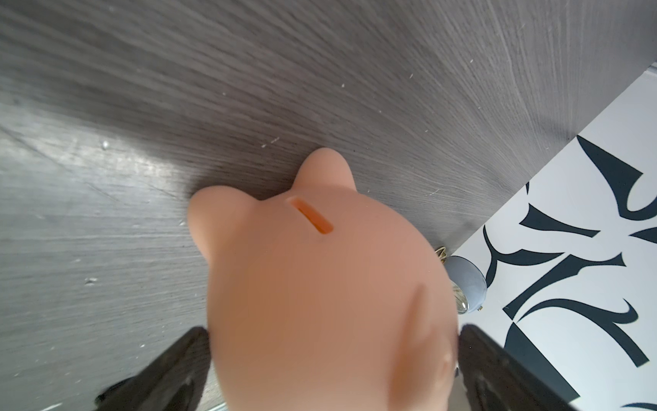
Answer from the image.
viewer distance to the spot at column 112, row 50 (cm): 7.0
nearer the camera, the spot at column 552, row 391 or the spot at column 539, row 361: spot at column 552, row 391
z offset the spot at column 262, row 190 from the spot at column 115, row 50 (cm): 6.6
the spot at column 589, row 167 depth (from camera) (cm): 48.2
